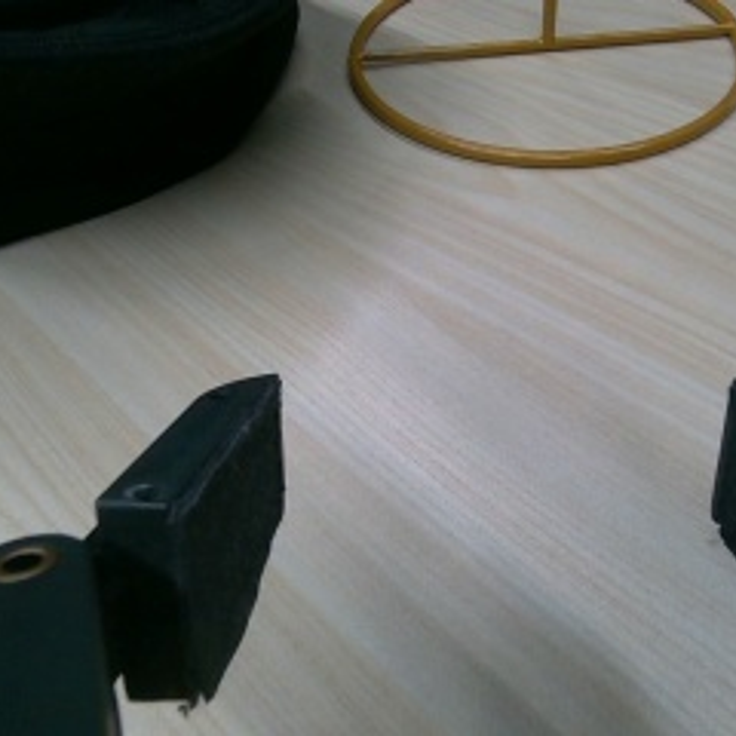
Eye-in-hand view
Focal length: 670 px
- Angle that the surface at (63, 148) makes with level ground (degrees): 69
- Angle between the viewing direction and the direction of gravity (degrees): 38
